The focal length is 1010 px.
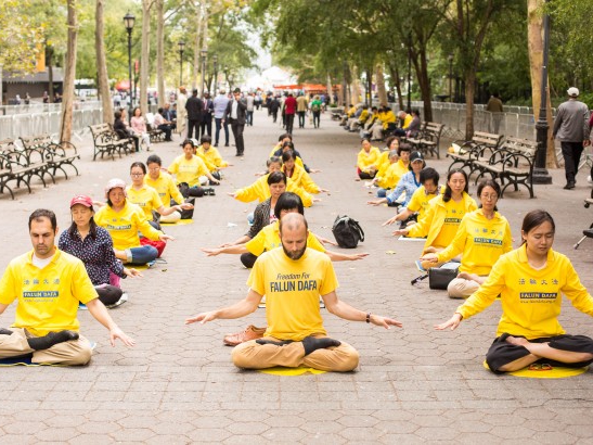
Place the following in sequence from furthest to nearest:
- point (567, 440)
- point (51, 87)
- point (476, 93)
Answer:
point (51, 87), point (476, 93), point (567, 440)

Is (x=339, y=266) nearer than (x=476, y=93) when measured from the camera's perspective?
Yes

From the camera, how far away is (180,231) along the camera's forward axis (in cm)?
1516

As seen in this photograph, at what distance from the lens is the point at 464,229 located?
32.2 ft

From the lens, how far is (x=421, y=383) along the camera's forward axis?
7.14 metres

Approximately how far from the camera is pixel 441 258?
9725 millimetres

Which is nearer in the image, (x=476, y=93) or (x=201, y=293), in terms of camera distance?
(x=201, y=293)

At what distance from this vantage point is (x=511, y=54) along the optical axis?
42.7m

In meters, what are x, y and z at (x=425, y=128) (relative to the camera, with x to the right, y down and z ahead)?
(4.19, -3.05, 32.75)

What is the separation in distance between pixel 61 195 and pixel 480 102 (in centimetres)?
3408

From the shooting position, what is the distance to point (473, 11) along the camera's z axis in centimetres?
3525

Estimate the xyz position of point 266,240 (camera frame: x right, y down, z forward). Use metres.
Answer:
(-0.28, 0.17, 9.29)

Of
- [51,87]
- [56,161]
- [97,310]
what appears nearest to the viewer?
[97,310]

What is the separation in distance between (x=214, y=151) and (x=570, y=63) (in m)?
19.6

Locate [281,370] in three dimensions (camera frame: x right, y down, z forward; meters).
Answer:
(-0.11, 1.09, 7.41)

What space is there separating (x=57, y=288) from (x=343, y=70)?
59.0 metres

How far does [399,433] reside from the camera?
6.05 m

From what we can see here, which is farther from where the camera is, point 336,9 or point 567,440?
point 336,9

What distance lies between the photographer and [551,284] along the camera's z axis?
24.0 feet

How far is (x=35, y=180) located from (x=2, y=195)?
11.6ft

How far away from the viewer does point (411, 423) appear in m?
6.24

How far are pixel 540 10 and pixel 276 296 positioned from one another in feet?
44.5

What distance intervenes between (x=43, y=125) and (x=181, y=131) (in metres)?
13.1
